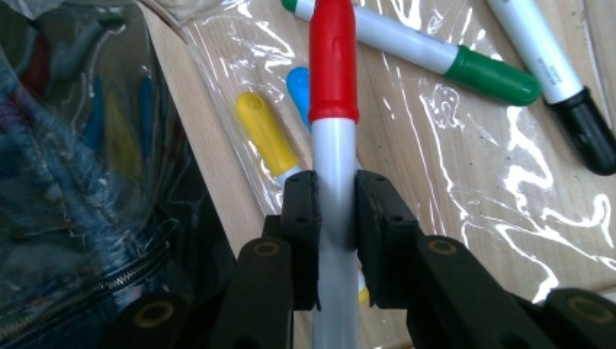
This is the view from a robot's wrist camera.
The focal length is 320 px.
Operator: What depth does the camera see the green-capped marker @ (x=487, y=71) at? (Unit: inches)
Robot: Roughly 6.0 inches
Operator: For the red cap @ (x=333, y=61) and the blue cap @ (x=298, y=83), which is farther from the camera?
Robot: The blue cap
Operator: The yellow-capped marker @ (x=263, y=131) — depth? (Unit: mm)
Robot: Roughly 170 millimeters
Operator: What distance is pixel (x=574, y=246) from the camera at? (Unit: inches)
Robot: Roughly 7.0 inches
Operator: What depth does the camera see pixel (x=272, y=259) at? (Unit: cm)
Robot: Roughly 6.9 centimeters
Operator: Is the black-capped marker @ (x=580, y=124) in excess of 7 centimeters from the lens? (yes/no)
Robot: Yes
